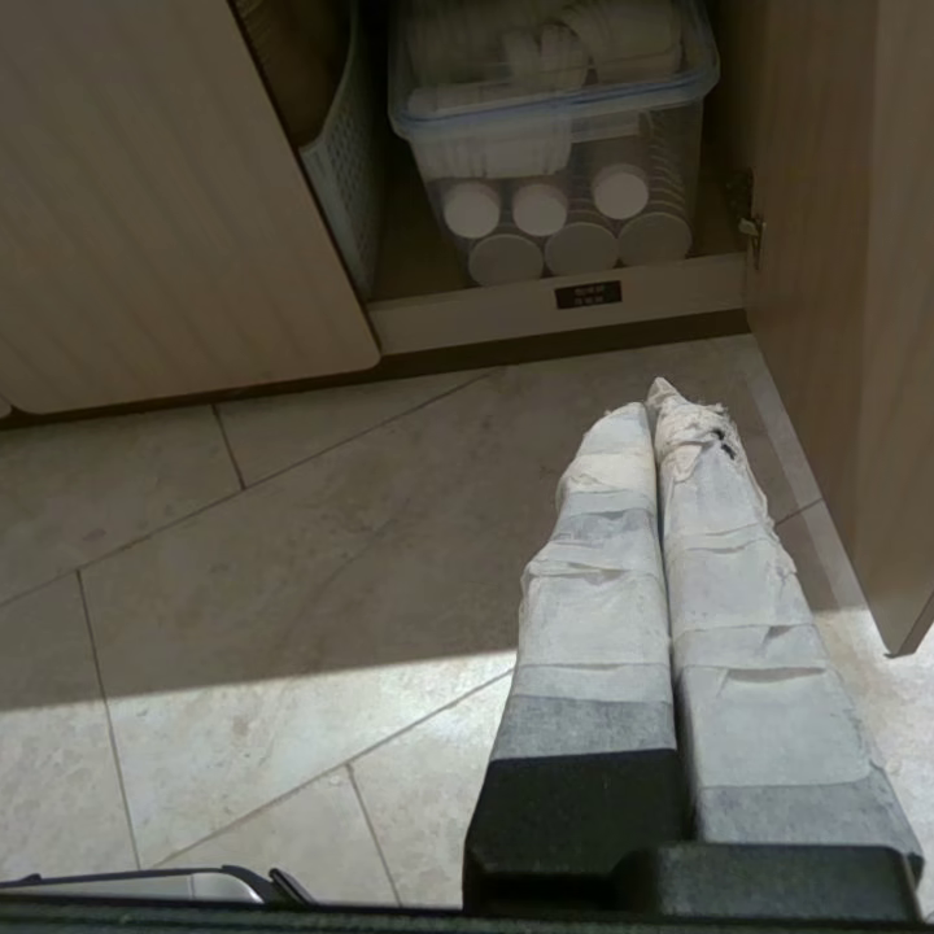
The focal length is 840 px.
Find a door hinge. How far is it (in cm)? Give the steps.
Position in the image: (740, 190)
Edge pixels: (736, 173), (759, 265)
Size in the image = √((759 - 736)² + (265 - 173)²) = 95 px
Real size ≈ 9.5 cm
Depth = focal length · real size / size in the image = 840 · 9.5 / 95 = 84.0 cm
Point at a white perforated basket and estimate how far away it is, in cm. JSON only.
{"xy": [341, 157], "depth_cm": 83.7}
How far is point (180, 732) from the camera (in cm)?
76.3
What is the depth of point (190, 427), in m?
0.979
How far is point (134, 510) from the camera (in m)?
0.916
